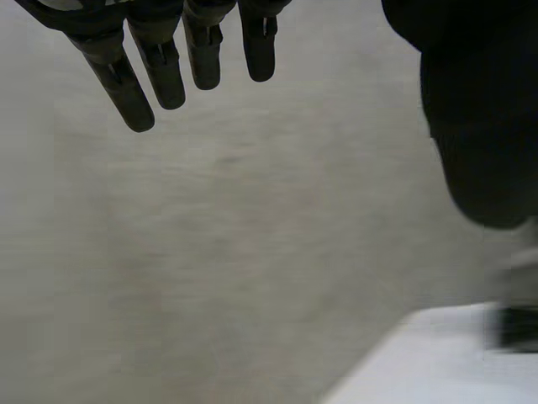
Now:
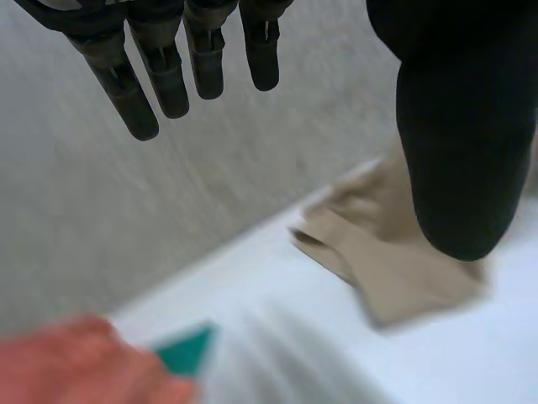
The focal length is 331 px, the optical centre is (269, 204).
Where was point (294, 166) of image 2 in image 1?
[277, 387]
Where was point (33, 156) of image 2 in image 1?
out of view
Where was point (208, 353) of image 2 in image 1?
out of view
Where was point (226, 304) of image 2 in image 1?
out of view
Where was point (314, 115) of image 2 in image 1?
[293, 328]
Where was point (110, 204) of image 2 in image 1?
out of view
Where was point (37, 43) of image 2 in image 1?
[17, 293]
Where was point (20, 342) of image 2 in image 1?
out of view
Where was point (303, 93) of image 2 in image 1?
[281, 307]
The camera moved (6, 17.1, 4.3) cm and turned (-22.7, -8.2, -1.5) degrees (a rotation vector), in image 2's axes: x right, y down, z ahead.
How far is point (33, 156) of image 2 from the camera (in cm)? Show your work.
Same point in image 1: out of view, so can't triangulate
Depth by eye ≈ 52.7 cm
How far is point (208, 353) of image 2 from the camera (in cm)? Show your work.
Same point in image 1: out of view, so can't triangulate
Depth by eye ≈ 31.0 cm
